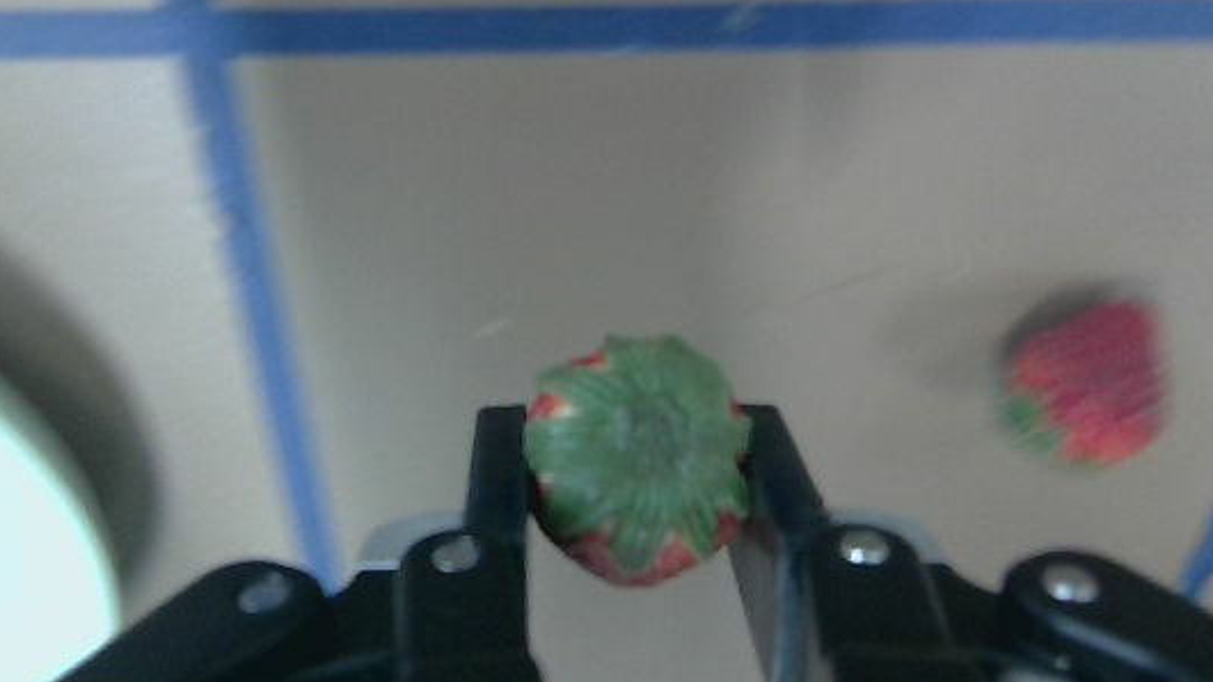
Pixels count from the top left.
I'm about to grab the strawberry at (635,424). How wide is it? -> 0.03 metres
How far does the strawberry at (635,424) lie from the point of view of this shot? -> 0.13 metres
